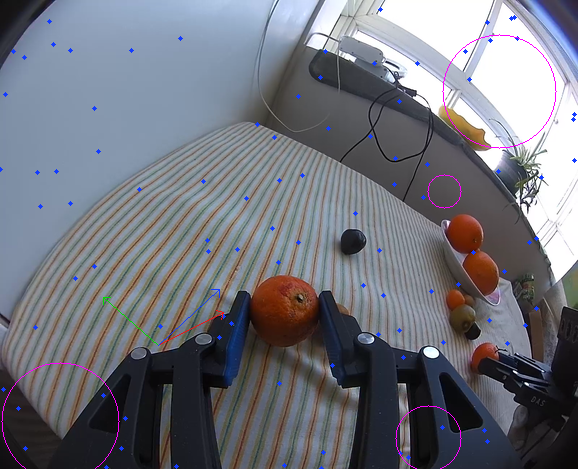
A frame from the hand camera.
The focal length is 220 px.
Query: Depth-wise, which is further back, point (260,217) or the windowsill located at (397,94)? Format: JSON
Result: {"answer": "windowsill located at (397,94)"}
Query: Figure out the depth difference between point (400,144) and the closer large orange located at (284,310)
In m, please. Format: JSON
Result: {"answer_m": 0.353}
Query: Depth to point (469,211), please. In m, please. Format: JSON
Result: {"answer_m": 0.490}
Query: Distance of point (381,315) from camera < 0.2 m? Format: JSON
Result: {"answer": true}
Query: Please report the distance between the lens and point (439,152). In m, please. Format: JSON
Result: {"answer_m": 0.427}
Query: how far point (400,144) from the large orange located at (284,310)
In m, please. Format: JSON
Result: {"answer_m": 0.523}
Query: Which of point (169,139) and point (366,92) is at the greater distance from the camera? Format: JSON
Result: {"answer": "point (366,92)"}
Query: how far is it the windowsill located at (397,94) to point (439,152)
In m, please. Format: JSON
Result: {"answer_m": 0.181}
